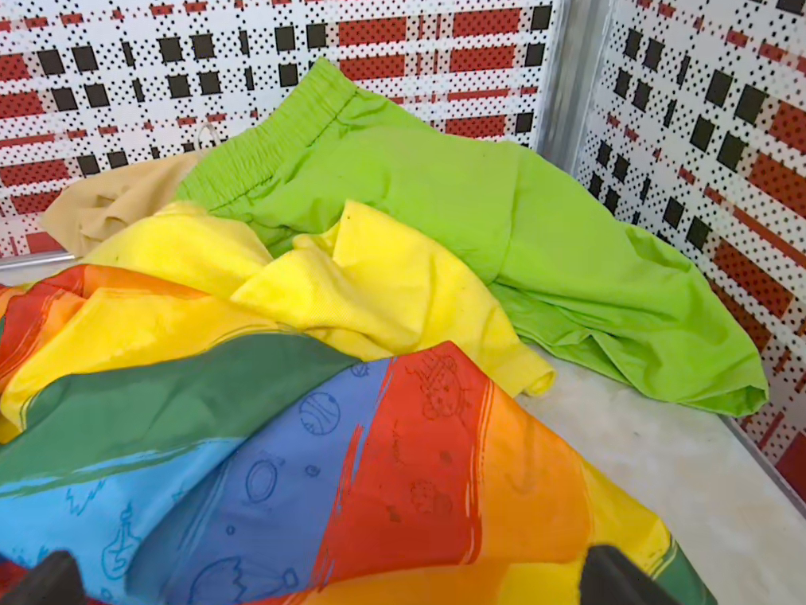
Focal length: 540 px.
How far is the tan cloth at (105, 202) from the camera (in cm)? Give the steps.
Physical size ≈ 17.7 cm
Edge pixels: (51, 235), (188, 152)
Apparent size = √((188 - 51)² + (235 - 152)²) = 160 px
Distance = focal length · physical size / apparent size = 540 · 17.7 / 160 = 59.7 cm
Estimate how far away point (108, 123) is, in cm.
54.3
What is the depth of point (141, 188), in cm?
52.0
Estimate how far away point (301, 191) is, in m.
0.461
